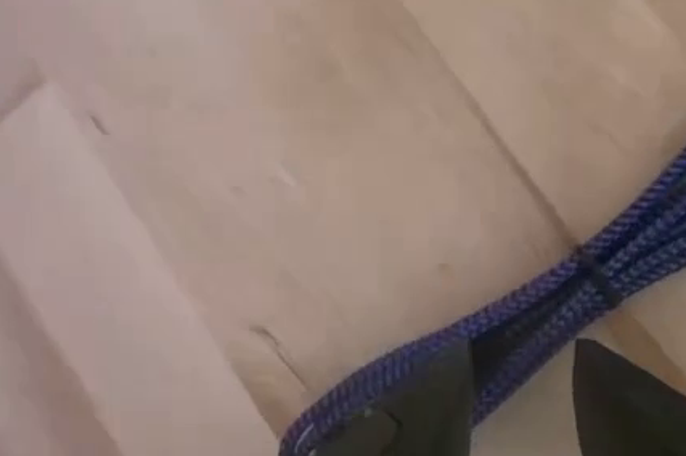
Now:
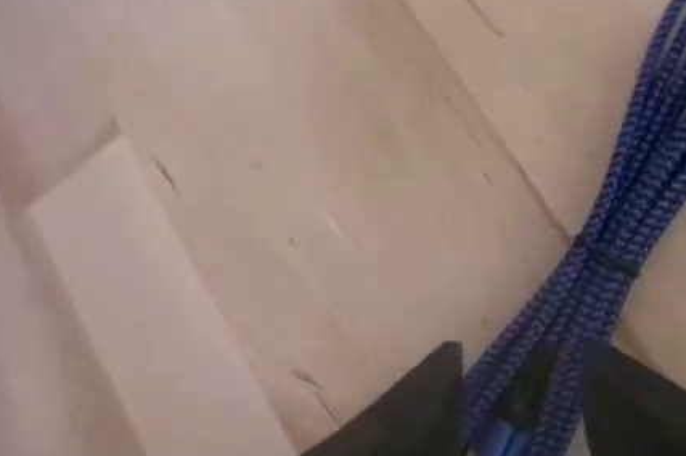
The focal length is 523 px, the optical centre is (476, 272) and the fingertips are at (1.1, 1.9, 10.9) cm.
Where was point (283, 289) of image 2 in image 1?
[234, 243]
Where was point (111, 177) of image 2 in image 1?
[40, 130]
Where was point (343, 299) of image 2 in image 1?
[297, 251]
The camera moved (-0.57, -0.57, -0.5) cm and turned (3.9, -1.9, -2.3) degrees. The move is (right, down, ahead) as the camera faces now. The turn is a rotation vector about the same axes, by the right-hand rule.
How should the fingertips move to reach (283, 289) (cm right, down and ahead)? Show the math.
In image 1: (234, 243)
Lens distortion: small
Without the rotation = (234, 243) rotated by (-3.9, 1.9, 2.3) degrees = (256, 270)
Parallax in x = 256 − 283 = -27 px
Pixels from centre = 256 − 476 = -220 px
Depth = (focal length × move right − pixels from centre × move ahead) ÷ parallax = (523 × (-0.57) − (-220) × (-0.5)) ÷ (-27) = (-298.11 − 110) ÷ (-27) = -408.11 ÷ (-27) = 15.1 cm
Right of the camera = (x − centre x) × depth ÷ focal length = (283 − 476) × 15.1 ÷ 523 = -5.6 cm
Down from the camera = (y − centre y) × depth ÷ focal length = (289 − 272) × 15.1 ÷ 523 = 0.5 cm
Offset = (right, down, depth) − fingertips = (-5.6, 0.5, 15.1) − (1.1, 1.9, 10.9) = (-6.7, -1.4, 4.2) cm
If I closed now, would that point be between the fingertips? no
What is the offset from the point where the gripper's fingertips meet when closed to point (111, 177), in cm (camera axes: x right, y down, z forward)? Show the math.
In image 1: (40, 130)
Lens distortion: small
Without the rotation = (40, 130) rotated by (-3.9, 1.9, 2.3) degrees = (81, 155)
Parallax in x = 81 − 111 = -30 px
Pixels from centre = 81 − 476 = -395 px
Depth = (focal length × move right − pixels from centre × move ahead) ÷ parallax = (523 × (-0.57) − (-395) × (-0.5)) ÷ (-30) = (-298.11 − 197.5) ÷ (-30) = -495.61 ÷ (-30) = 16.5 cm
Right of the camera ≈ -11.7 cm
Down from the camera ≈ -3.0 cm
Offset = (right, down, depth) − fingertips = (-11.7, -3.0, 16.5) − (1.1, 1.9, 10.9) = (-12.8, -4.9, 5.6) cm
If I closed now, would that point be between the fingertips? no
